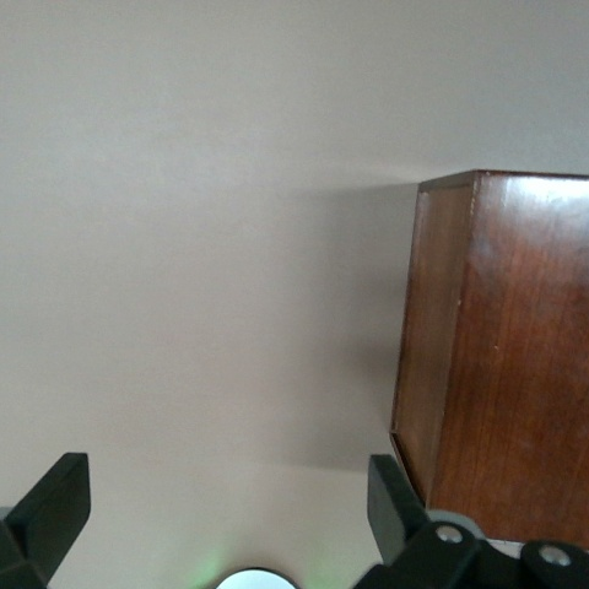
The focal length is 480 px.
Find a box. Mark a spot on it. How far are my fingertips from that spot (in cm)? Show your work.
Where the fingertips would meet: at (228, 479), depth ≈ 16.4 cm
Box: at (529, 356), depth ≈ 41.5 cm
Ahead = object depth − fingertip depth = 41.5 − 16.4 = 25.1 cm
Right of the fingertips ≈ 24.9 cm
Down from the fingertips ≈ -1.2 cm
Total distance = √(ahead² + right² + down²) = √(25.1² + 24.9² + (-1.2)²) = 35.4 cm
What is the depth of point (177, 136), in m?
0.620
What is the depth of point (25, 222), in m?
0.662
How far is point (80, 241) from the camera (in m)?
0.659
